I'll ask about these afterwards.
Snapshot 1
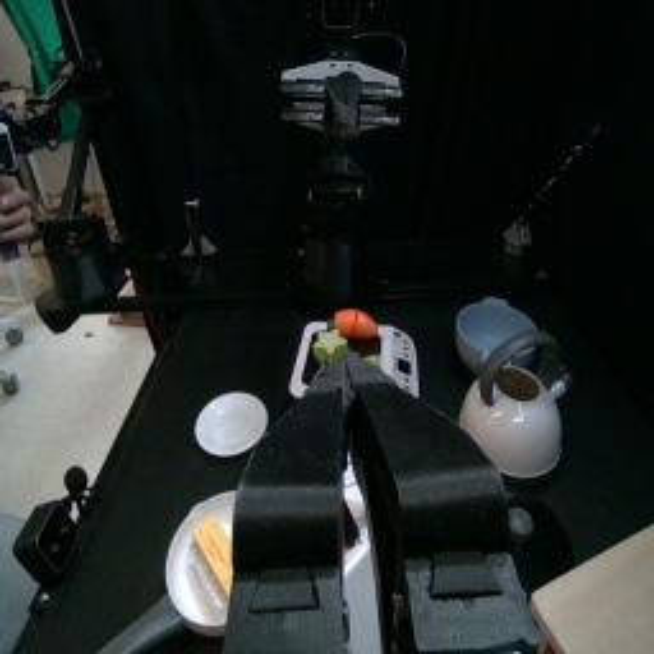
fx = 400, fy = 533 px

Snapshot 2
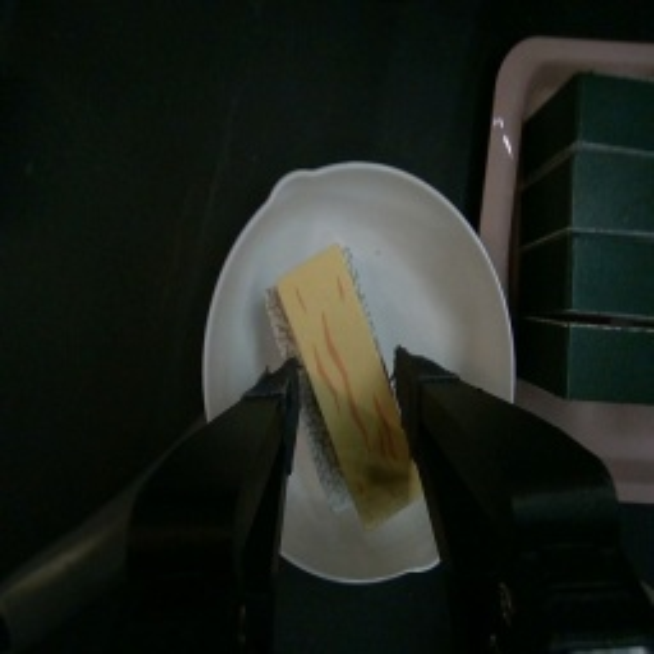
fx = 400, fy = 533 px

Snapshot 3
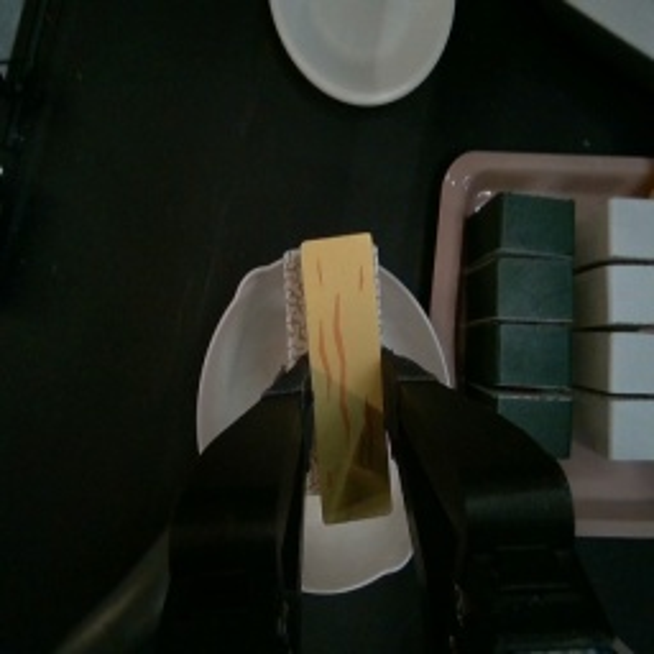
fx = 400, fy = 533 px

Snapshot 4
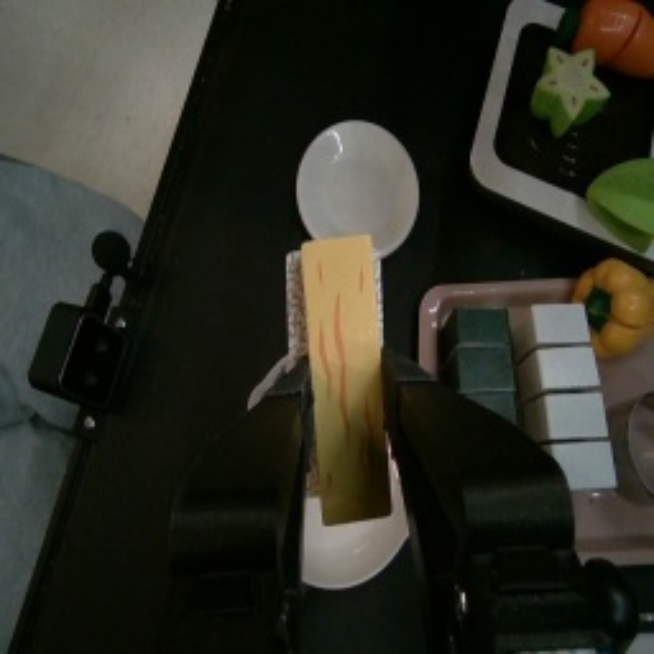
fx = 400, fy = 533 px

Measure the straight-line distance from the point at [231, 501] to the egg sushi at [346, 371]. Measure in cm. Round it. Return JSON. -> {"estimate_cm": 6}
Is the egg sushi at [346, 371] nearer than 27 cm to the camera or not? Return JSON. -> {"estimate": true}
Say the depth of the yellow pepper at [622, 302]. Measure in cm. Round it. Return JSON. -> {"estimate_cm": 26}
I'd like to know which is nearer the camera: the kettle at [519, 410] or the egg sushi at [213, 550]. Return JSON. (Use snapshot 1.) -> {"estimate": "egg sushi"}
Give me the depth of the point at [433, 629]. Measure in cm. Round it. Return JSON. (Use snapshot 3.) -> {"estimate_cm": 10}
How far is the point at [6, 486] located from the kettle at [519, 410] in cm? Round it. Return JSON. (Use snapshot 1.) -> {"estimate_cm": 162}
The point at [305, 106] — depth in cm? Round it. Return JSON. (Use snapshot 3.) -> {"estimate_cm": 21}
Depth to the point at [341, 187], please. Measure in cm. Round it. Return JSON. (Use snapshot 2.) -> {"estimate_cm": 16}
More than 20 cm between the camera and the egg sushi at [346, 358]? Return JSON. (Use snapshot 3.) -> {"estimate": false}
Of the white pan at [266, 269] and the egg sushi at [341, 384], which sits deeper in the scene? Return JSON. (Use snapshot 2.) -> {"estimate": "white pan"}
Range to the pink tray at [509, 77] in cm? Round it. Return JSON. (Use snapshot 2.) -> {"estimate_cm": 17}
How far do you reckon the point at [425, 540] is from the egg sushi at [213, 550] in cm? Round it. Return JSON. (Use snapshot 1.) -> {"estimate_cm": 37}
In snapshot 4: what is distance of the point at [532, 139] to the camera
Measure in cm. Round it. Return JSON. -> {"estimate_cm": 30}
